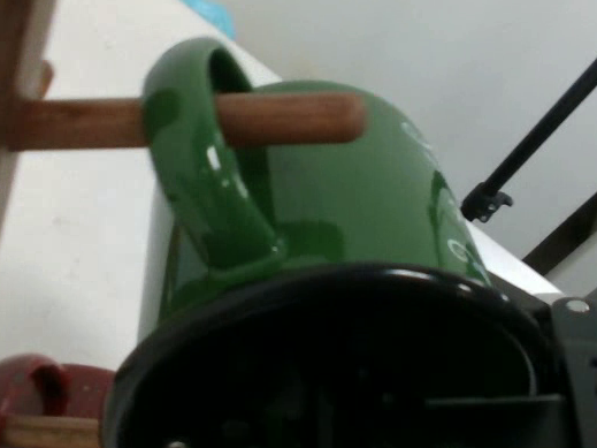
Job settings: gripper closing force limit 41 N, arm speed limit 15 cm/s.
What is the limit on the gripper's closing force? 41 N
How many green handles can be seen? One
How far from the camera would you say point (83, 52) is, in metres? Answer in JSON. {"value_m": 0.526}
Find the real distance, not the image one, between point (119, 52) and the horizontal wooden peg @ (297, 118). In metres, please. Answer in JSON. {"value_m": 0.448}
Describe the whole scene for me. A green mug has its handle looped over a wooden peg, above a white surface. Part of something dark red shows at the lower left by another piece of wood, and a large dark rounded shape fills the bottom of the view. Thin black poles stand out against a pale background on the right.
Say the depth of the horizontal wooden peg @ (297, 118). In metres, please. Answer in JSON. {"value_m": 0.130}
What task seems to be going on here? Putting a mug on a wooden rack or taking it off
